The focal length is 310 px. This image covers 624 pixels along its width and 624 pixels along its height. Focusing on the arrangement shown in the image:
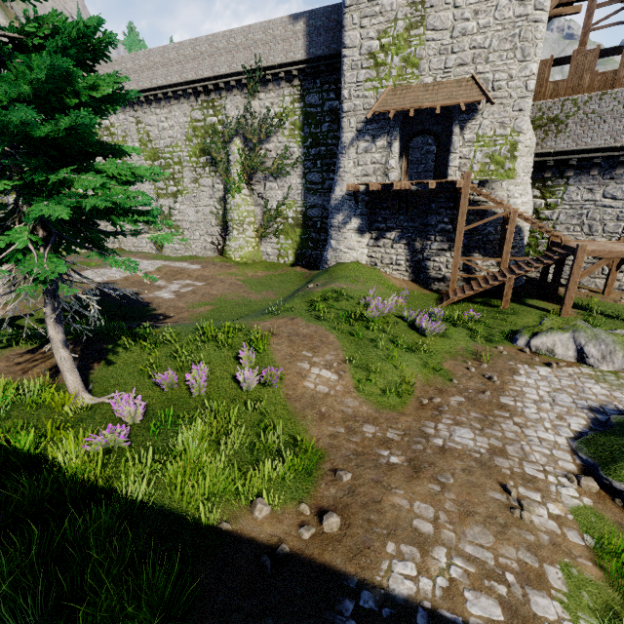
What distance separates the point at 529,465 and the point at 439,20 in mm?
20219

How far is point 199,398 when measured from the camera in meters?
7.97

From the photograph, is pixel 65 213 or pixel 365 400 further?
pixel 365 400

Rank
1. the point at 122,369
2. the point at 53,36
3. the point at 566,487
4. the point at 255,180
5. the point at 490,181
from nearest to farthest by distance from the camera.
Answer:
1. the point at 566,487
2. the point at 53,36
3. the point at 122,369
4. the point at 490,181
5. the point at 255,180

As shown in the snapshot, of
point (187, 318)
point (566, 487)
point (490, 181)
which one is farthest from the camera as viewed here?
point (490, 181)

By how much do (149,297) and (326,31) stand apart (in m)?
19.8

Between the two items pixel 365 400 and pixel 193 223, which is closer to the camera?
pixel 365 400

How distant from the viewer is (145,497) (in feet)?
15.1

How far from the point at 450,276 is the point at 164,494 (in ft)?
55.1

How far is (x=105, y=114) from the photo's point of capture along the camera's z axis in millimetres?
6953

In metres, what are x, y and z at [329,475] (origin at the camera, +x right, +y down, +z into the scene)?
(0.33, 3.15, 6.02)

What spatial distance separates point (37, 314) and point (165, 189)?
1774 centimetres

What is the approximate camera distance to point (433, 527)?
4.91 meters

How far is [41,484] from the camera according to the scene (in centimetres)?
448

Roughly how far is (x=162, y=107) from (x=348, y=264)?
2137 centimetres

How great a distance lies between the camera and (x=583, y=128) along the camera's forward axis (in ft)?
53.2

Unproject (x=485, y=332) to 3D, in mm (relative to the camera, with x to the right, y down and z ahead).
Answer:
(7367, 892, 13281)

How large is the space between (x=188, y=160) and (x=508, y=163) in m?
23.8

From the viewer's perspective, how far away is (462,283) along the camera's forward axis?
18281mm

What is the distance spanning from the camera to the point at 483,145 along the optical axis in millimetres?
16641

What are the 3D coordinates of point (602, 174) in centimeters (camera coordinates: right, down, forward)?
(1543, -734, 1659)

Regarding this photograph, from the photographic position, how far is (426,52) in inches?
642

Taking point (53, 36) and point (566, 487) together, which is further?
point (53, 36)
